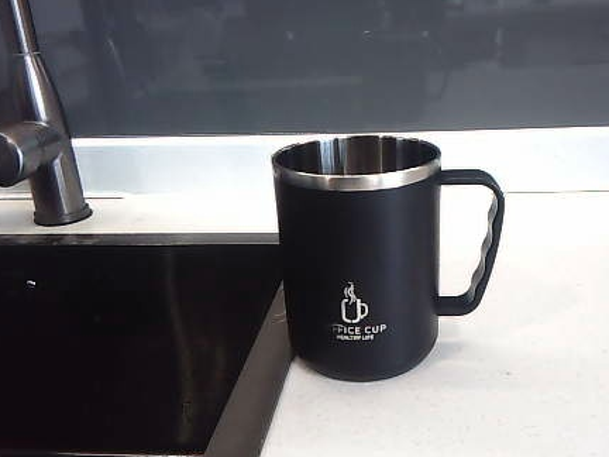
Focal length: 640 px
From the lens, the spot at <136, 288> is about five hundred twenty-five millimetres away.
The mug at <358, 257> sits two hundred ninety-five millimetres from the camera.
A string stretched from the spot at <189, 65> to the mug at <358, 257> would measure three hundred eighty-two millimetres.
The estimated distance from the spot at <136, 288> to the spot at <360, 264> is two hundred eighty-one millimetres.
The spot at <227, 44> and the spot at <567, 322> differ in depth, and the closer of them is the spot at <567, 322>.
The estimated depth of the spot at <123, 394> from the camera is five hundred sixty-two millimetres.
The range from the camera to the spot at <360, 264> is two hundred ninety-six millimetres.
The spot at <123, 394> and the spot at <567, 322> are three hundred seventy-nine millimetres apart.
